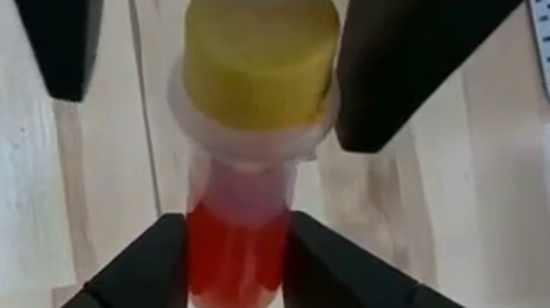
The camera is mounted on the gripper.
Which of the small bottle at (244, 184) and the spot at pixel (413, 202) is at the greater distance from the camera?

the spot at pixel (413, 202)

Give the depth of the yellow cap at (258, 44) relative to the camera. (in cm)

5.8 cm

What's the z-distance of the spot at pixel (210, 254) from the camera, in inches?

3.6 in

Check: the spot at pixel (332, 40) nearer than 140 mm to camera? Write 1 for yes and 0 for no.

1

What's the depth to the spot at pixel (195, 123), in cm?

6.4 cm

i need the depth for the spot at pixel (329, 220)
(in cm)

31.7 cm

